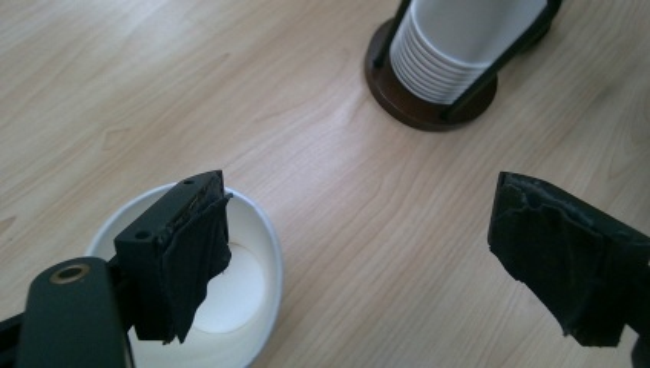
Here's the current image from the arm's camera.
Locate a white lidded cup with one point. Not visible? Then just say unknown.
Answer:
unknown
Which one's nearer, the single white paper cup or the surface at (163, 247)? Use a full sentence. Not visible? Then just say unknown.
Answer:
In this photo, of the single white paper cup and the surface at (163, 247), the one closer to the camera is the surface at (163, 247).
